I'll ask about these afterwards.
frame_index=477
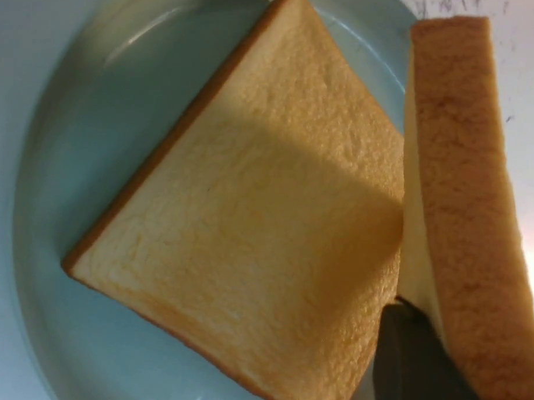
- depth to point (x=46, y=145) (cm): 15.5
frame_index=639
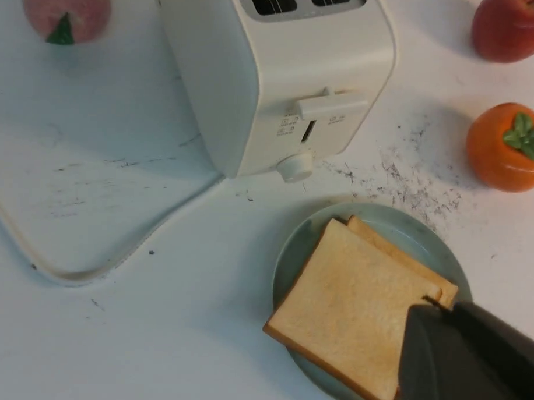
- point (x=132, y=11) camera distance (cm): 53.1
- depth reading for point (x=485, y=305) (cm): 50.9
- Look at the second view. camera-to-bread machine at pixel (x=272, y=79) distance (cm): 34.3
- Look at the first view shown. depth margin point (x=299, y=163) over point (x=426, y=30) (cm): 4.9
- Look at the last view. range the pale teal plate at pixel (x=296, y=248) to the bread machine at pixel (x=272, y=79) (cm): 18.1
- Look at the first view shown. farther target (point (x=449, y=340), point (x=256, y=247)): point (x=256, y=247)
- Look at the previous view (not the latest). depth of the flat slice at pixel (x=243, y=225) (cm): 15.8
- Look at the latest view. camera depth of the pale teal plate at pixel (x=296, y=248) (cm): 47.4
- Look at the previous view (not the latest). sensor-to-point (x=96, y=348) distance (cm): 16.6
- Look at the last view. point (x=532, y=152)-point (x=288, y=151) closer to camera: point (x=288, y=151)
